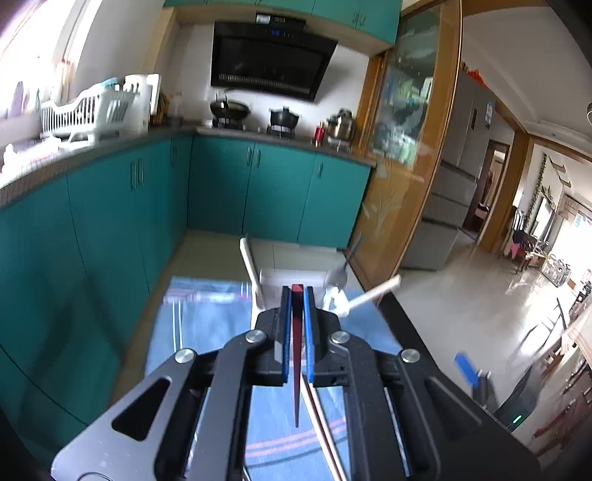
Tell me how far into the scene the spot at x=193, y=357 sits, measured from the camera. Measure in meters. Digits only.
0.07
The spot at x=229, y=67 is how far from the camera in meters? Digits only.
1.37
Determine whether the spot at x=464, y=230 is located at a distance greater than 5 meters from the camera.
No.
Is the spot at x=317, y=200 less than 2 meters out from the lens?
Yes.
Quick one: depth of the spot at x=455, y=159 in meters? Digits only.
1.40
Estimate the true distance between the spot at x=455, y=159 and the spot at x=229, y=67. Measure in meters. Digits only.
1.92
